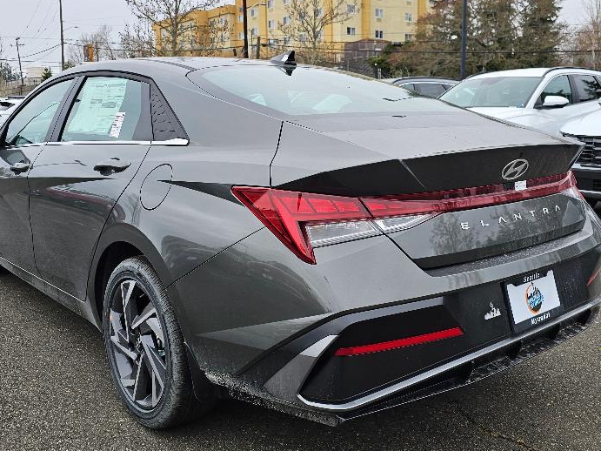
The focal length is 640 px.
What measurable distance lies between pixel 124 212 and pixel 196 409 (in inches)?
32.6

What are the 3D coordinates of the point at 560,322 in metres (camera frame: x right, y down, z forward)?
(0.96, 0.36, 2.40)

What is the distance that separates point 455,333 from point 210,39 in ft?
105

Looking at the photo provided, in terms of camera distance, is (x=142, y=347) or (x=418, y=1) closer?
(x=142, y=347)

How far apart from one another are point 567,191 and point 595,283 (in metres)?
0.39

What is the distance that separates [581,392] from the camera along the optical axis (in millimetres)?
2964

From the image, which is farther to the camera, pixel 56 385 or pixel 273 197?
pixel 56 385

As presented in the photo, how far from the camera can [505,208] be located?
228cm

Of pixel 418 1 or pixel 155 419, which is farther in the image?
pixel 418 1

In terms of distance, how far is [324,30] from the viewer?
229ft

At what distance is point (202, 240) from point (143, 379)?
80 cm

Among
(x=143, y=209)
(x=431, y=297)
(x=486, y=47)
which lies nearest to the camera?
(x=431, y=297)

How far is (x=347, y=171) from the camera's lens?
196 cm

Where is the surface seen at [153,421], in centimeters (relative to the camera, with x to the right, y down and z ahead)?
(-58, 78, 252)

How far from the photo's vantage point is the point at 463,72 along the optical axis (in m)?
26.8

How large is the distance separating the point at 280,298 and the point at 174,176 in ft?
2.38

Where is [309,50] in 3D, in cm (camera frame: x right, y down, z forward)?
(50, -1037, 3761)

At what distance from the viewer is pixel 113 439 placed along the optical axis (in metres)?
2.53

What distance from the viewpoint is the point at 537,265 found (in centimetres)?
230

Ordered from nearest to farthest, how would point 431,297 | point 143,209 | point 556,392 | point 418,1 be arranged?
point 431,297 → point 143,209 → point 556,392 → point 418,1

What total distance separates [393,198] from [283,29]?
4406cm

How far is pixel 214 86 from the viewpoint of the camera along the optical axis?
269 centimetres

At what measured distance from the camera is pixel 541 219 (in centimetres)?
241
